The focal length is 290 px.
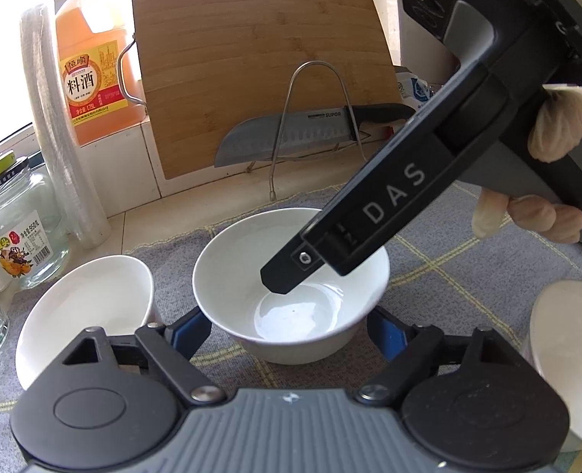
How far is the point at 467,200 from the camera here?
0.964 ft

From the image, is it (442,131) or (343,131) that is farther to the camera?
(343,131)

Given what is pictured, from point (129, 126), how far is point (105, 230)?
134mm

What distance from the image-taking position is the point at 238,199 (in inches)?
13.07

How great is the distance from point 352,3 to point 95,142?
0.408m

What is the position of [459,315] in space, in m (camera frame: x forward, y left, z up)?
(0.173, -0.120, -0.056)

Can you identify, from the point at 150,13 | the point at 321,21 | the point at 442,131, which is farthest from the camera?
the point at 321,21

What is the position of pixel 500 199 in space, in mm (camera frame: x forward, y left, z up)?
(105, -96, 18)

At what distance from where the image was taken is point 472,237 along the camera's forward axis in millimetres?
240

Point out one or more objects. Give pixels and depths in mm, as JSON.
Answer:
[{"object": "white bowl", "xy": [298, 313], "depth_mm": 170}]

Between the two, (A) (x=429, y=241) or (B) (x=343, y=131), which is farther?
(B) (x=343, y=131)

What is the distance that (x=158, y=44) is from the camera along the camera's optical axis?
230mm

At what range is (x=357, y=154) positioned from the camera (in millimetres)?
421

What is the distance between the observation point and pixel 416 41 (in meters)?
0.407

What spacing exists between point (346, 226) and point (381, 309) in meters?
0.064

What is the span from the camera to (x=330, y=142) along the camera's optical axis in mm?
341

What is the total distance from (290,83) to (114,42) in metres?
0.230

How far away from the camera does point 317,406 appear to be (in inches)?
2.10
